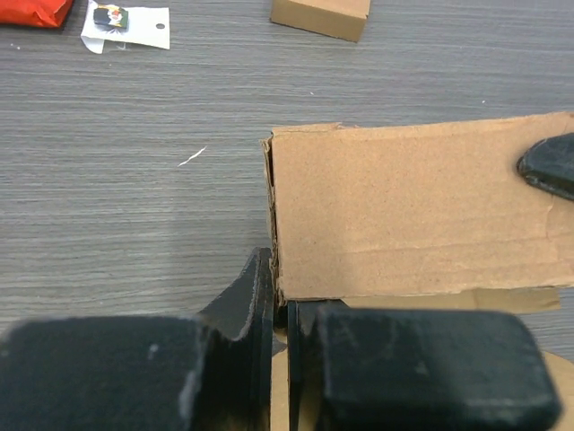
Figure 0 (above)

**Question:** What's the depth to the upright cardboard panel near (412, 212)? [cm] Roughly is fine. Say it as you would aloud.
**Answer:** ten centimetres

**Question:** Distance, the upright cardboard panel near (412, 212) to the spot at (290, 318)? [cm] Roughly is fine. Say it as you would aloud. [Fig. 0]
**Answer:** five centimetres

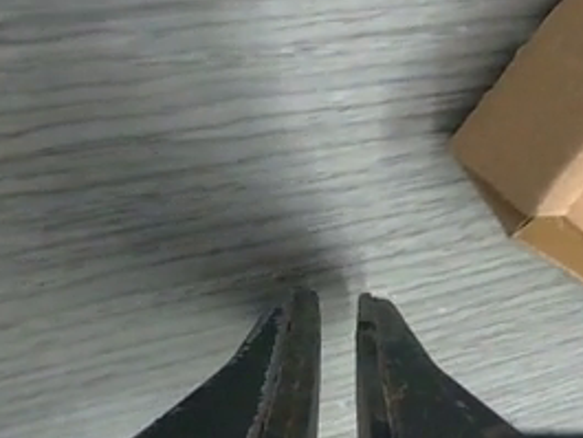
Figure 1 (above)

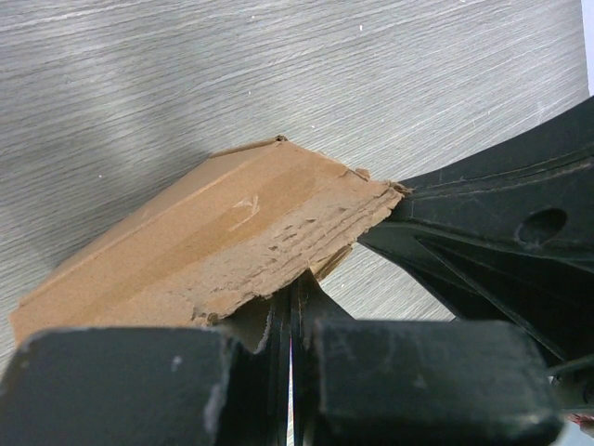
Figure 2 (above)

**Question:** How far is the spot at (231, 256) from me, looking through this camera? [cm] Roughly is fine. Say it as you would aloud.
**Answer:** ten centimetres

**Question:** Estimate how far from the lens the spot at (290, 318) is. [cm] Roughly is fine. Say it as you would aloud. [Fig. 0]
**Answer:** eight centimetres

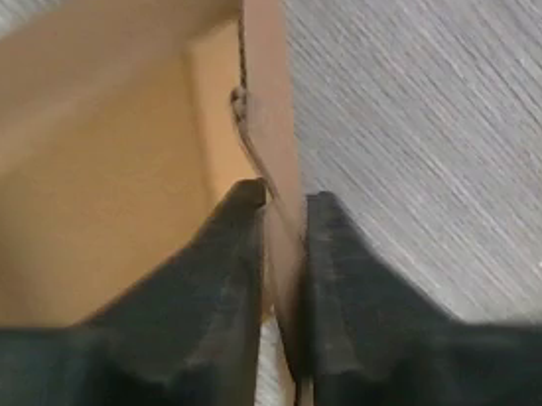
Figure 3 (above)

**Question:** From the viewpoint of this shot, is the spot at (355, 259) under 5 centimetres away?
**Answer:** no

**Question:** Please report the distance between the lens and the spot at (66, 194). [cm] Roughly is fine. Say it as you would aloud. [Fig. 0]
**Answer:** twenty-four centimetres

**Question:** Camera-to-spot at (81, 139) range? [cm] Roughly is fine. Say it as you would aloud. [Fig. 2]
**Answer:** nineteen centimetres

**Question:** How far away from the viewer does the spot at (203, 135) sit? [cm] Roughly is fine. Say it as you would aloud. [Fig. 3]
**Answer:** twenty-three centimetres

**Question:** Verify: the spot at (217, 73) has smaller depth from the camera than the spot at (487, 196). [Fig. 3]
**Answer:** yes

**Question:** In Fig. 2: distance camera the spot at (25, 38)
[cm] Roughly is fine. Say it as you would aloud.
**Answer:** eighteen centimetres

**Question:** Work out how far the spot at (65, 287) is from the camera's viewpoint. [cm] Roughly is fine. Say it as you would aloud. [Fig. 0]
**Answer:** twenty-two centimetres

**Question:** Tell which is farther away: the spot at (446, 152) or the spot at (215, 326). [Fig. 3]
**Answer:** the spot at (446, 152)

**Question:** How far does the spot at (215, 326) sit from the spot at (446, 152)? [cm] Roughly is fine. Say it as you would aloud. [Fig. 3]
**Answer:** eighteen centimetres

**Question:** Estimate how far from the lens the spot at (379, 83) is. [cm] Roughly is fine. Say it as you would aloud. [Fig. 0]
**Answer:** thirty centimetres

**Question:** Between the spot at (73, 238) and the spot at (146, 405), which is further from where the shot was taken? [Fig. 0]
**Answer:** the spot at (73, 238)

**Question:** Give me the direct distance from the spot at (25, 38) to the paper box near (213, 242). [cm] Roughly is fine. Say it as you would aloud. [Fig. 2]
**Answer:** sixteen centimetres

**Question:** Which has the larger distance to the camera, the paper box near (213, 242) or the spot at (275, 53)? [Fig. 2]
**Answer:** the spot at (275, 53)

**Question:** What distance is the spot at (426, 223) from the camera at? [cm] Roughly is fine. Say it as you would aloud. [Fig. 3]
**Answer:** twenty-seven centimetres

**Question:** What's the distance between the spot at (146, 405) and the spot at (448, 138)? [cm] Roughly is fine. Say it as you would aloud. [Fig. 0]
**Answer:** eleven centimetres

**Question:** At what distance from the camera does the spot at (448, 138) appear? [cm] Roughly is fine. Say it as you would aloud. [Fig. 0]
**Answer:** eleven centimetres

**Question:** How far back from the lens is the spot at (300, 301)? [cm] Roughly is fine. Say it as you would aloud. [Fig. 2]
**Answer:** ten centimetres

